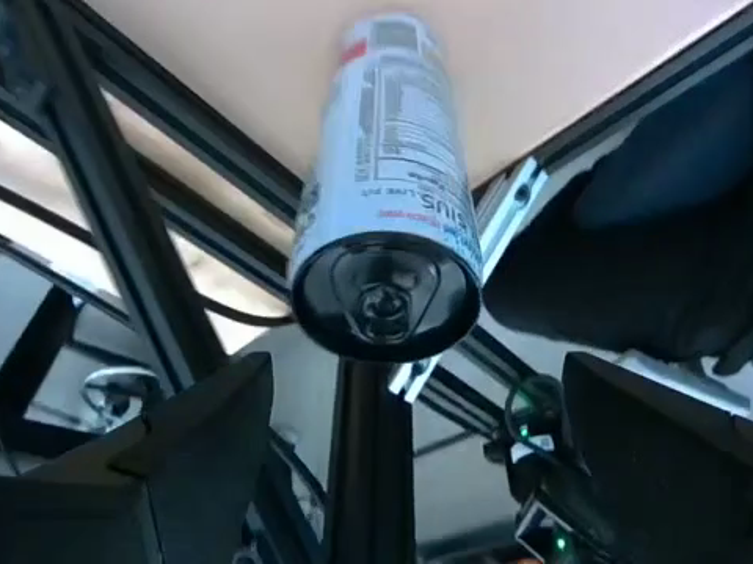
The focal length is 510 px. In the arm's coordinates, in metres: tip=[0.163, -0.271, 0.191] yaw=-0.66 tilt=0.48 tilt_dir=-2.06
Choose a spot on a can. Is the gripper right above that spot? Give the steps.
Can: at (378, 304)
Spot straight below the gripper: (400, 270)
Offset right in the picture ~ -0.005 m
Offset up in the picture ~ -0.009 m
Picture right, in the arm's axes = (cos(yaw), sin(yaw)) = (cos(-0.66), sin(-0.66)) = (0.790, -0.613)
Picture up, in the arm's axes = (-sin(yaw), cos(yaw)) = (0.613, 0.790)
Move = offset right * picture right + offset up * picture up = -0.005 * (0.790, -0.613) + (-0.009) * (0.613, 0.790) = (-0.009, -0.004) m
Goal = tip + move = (0.163, -0.271) + (-0.009, -0.004) = (0.154, -0.275) m
Length of the move = sqrt((-0.009)**2 + (-0.004)**2) = 0.010 m
Lined up (within 0.02 m)? 0.010 < 0.02, so yes
